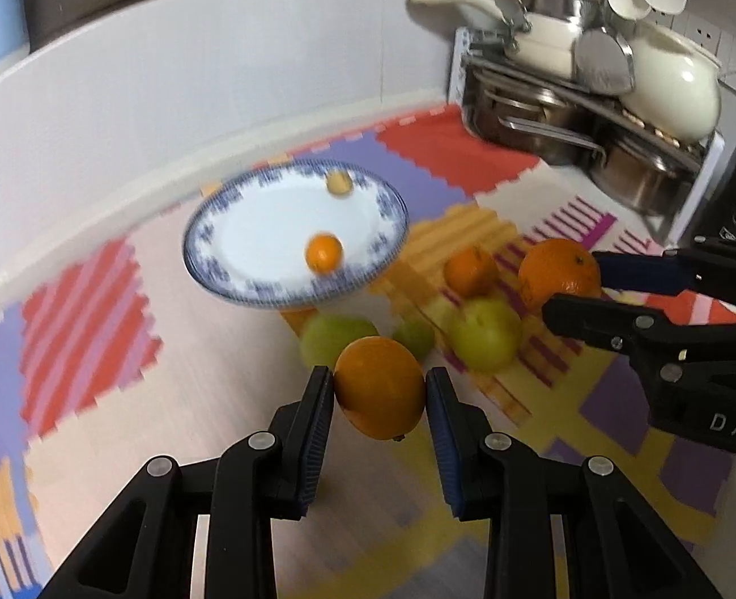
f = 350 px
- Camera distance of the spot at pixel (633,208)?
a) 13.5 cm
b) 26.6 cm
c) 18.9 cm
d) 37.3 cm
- d
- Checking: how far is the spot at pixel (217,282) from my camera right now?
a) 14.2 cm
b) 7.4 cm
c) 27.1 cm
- c
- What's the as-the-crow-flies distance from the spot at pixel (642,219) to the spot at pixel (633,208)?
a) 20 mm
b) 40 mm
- a
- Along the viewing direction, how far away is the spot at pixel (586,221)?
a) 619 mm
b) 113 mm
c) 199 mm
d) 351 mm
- d
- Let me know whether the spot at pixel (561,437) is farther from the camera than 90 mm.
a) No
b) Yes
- b
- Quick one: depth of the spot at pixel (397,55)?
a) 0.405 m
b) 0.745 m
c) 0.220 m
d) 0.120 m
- a
